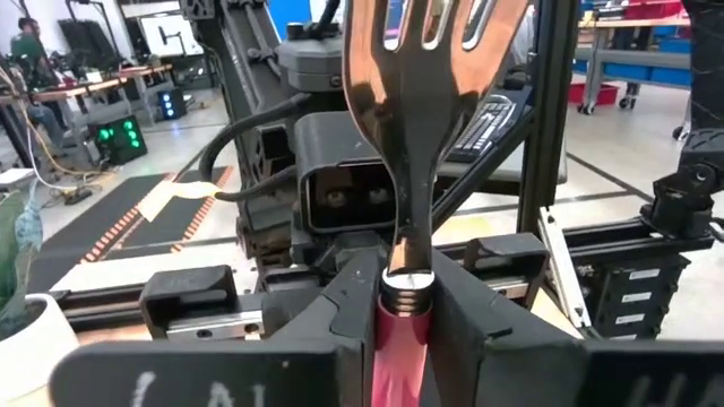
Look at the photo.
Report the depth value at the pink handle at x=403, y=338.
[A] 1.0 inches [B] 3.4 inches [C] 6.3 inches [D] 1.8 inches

B

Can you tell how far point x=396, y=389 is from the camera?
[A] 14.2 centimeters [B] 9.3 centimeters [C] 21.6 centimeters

B

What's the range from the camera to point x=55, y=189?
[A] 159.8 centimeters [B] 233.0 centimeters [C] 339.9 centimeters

C

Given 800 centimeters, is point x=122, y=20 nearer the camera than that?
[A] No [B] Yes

B

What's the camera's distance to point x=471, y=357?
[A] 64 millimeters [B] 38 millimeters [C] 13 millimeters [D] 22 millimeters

A

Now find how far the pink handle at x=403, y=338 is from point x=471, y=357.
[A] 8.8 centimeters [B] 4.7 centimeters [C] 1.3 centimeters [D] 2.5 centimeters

D

